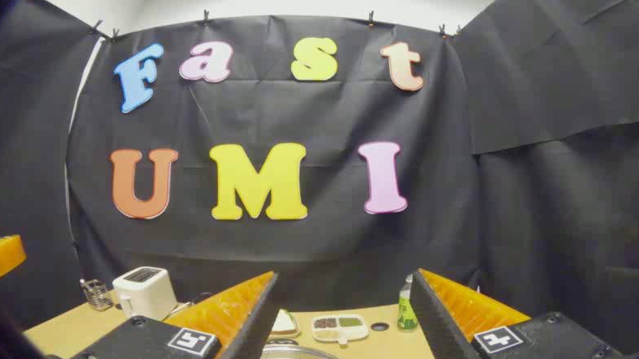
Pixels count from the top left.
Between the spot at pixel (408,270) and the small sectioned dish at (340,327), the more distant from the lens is the spot at pixel (408,270).
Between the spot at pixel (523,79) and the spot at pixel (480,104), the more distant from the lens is the spot at pixel (480,104).
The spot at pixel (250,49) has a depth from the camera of 1044 millimetres.
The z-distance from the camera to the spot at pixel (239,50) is 1036 millimetres.
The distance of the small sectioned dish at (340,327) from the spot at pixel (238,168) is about 724 millimetres.
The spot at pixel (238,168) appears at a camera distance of 964 millimetres.
